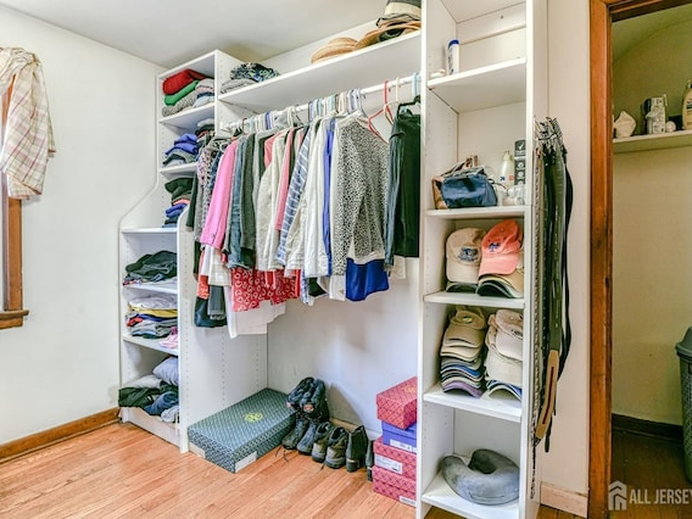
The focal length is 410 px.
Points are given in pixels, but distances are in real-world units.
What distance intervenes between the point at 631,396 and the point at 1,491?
10.7 ft

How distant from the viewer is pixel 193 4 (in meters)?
1.97

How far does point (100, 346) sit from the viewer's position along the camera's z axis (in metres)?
2.46

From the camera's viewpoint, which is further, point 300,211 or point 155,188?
point 155,188

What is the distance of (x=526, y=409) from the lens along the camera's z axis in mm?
1342

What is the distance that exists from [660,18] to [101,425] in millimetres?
3837

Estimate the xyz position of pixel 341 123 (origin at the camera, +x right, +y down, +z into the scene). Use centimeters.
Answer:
(-2, -52, 158)

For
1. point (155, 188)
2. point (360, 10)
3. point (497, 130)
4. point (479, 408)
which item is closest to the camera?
point (479, 408)

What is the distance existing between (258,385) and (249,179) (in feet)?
4.61

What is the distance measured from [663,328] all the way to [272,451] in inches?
89.1

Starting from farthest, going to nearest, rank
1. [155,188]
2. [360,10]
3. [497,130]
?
[155,188], [360,10], [497,130]

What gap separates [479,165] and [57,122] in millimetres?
2242

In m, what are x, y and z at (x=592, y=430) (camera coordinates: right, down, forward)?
(0.97, 0.67, 1.61)

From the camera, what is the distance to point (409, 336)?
2.04m

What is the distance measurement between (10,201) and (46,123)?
435 mm

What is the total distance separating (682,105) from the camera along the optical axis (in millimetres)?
2090

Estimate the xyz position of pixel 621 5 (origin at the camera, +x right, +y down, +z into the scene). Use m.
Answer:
(1.04, -0.96, 1.54)

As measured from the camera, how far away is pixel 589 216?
158 centimetres

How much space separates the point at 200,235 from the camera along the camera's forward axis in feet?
6.45

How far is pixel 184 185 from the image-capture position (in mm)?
2540

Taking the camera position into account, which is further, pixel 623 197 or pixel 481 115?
pixel 623 197

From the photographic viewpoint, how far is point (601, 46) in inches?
60.9

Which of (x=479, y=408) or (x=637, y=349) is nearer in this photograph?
(x=479, y=408)
